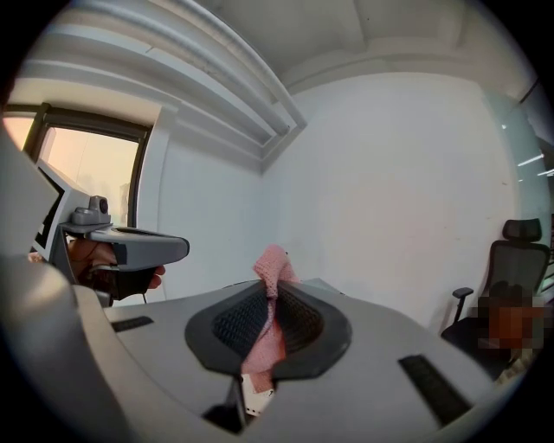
Work out which of the surface at x=329, y=275 and the surface at x=239, y=161 is closer to the camera.

Going with the surface at x=329, y=275.

what is distance of the surface at x=252, y=196 to the camera
Give it in cm.

The depth is 126.9 cm.

How far apart are the surface at x=222, y=262 and the surface at x=239, y=161 in real space, point to point (cm)?

Around 90.4 cm, point to point.

Which is further off, the surface at x=222, y=262 or the surface at x=302, y=246?

The surface at x=302, y=246 is the farther one.

Using depth, how far is the surface at x=225, y=212 from the surface at x=302, y=246 (cm)?

It's about 71.1 cm.

Give me the range from the camera to the surface at x=303, y=118. Give it in cm.

Its depth is about 102.3 cm.

For this image, determine the depth of the surface at x=225, y=212. Give it in cm.

Depth: 101.7 cm.

